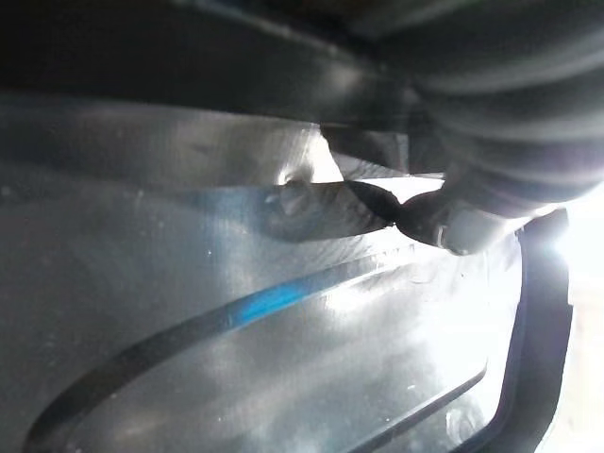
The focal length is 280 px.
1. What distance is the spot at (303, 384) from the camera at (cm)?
Around 10.7 centimetres.
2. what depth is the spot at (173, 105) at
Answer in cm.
Around 6.9 centimetres.
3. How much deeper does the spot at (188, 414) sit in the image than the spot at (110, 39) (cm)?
Around 4.1 centimetres.
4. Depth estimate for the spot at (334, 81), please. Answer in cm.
Around 6.5 centimetres.
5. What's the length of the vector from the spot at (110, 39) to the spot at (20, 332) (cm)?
Around 6.9 centimetres.
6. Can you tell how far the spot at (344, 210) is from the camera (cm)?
Around 9.6 centimetres.
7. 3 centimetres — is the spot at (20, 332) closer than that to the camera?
No.
